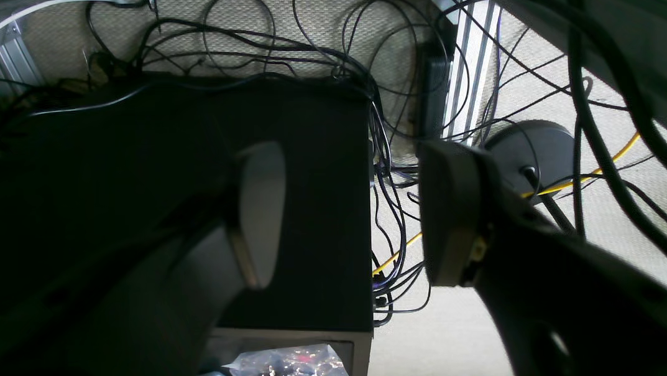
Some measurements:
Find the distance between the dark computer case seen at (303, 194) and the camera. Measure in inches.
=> 15.3 inches
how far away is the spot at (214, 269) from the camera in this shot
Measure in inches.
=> 3.3 inches
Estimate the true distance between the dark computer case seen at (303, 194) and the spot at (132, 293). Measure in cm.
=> 32.6 centimeters
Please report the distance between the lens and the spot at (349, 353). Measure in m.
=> 0.278 meters
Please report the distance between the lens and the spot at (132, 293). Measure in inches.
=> 2.5 inches
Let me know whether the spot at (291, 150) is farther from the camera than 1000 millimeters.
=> no
